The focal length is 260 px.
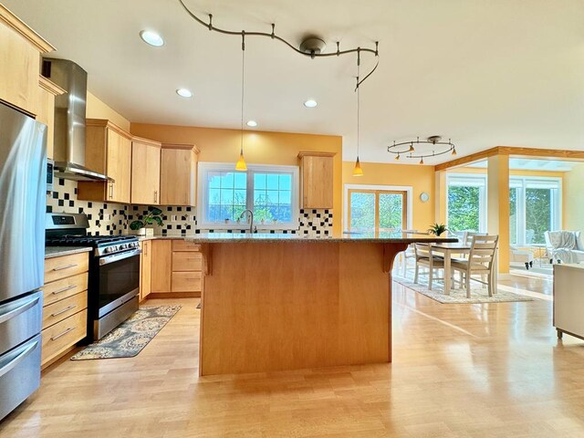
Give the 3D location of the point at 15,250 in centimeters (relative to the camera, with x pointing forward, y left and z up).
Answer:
(146, 153, -17)

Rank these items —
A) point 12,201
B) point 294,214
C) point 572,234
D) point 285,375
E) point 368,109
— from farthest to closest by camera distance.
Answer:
point 572,234 → point 294,214 → point 368,109 → point 285,375 → point 12,201

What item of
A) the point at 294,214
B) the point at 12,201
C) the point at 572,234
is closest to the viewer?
the point at 12,201

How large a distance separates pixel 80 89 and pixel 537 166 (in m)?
9.76

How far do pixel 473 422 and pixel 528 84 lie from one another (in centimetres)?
329

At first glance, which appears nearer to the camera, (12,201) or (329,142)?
(12,201)

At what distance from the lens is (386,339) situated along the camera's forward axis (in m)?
2.06

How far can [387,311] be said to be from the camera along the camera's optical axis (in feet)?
6.73

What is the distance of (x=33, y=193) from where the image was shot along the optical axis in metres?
1.57

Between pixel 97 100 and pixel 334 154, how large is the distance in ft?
10.7

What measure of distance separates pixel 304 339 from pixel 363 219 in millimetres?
5501

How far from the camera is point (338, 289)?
200 cm

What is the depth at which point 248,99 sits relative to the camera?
3242mm

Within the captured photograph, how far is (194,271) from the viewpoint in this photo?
3744 mm

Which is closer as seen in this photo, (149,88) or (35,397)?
(35,397)

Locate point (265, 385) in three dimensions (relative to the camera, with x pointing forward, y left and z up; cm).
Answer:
(175, 18, -111)

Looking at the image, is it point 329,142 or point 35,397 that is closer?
point 35,397

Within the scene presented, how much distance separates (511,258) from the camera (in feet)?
21.9

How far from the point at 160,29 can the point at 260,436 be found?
2.81 m

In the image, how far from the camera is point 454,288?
441cm

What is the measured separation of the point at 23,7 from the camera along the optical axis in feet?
6.05

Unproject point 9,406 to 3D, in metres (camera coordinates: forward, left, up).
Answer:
(1.40, 1.51, -1.00)

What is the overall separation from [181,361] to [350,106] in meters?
3.34
